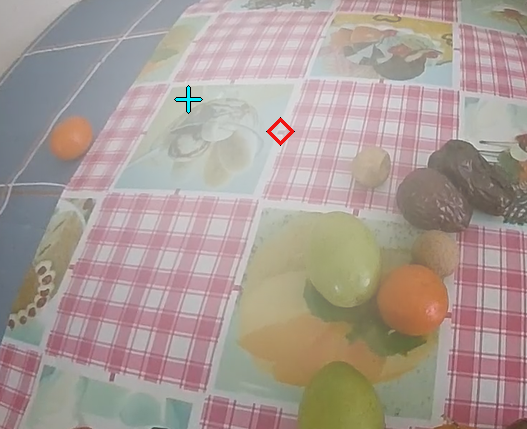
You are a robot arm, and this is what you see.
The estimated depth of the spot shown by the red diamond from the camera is 32.1 centimetres.
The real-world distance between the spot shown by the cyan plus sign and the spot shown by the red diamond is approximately 9.9 centimetres.
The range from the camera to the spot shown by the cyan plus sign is 36.9 centimetres.
